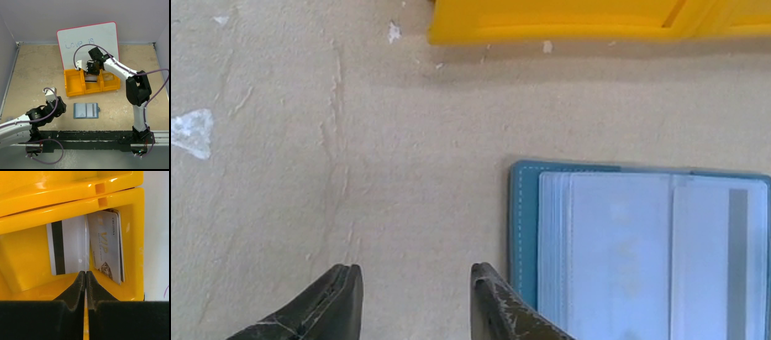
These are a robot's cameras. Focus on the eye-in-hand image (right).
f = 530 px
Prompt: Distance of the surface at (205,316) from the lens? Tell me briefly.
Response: 7.0 inches from the camera.

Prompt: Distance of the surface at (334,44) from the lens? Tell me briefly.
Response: 7.9 inches from the camera.

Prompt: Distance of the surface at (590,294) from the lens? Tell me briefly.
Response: 9.1 inches from the camera.

